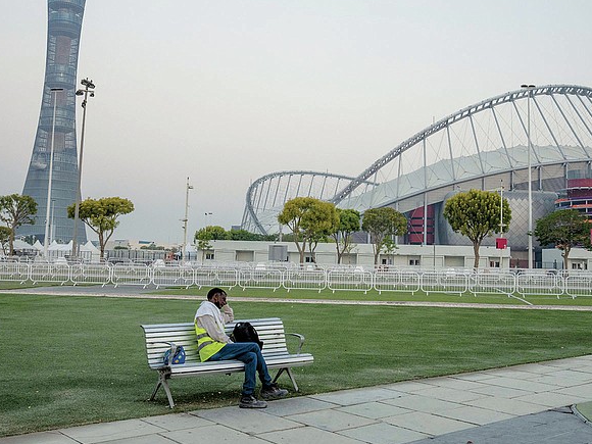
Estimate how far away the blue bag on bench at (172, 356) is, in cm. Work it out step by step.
Edges: (162, 356), (186, 356)
True size: about 28.6 cm
Size in the image = 186 - 162 = 24 px
Focal length: about 680 px
Depth = focal length * true size / size in the image = 680 * 28.6 / 24 = 810.3 cm
